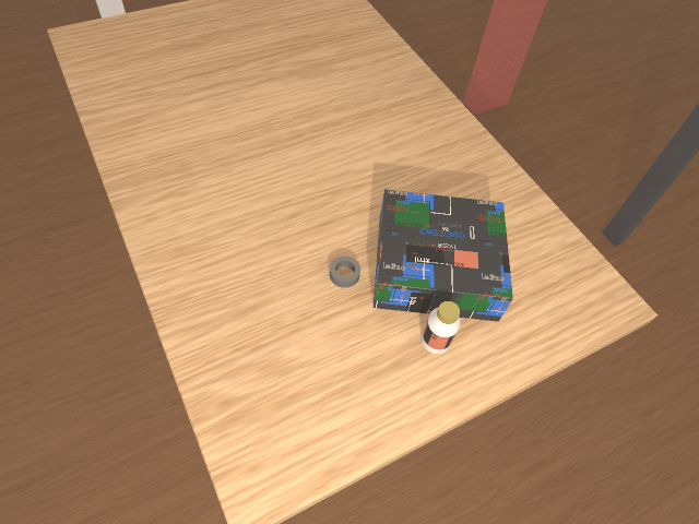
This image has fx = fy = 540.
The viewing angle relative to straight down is 35°.
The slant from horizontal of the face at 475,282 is 0°.
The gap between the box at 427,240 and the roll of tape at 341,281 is 2.6 centimeters.
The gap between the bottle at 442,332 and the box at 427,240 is 2.2 centimeters.
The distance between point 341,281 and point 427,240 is 15.0 centimeters.
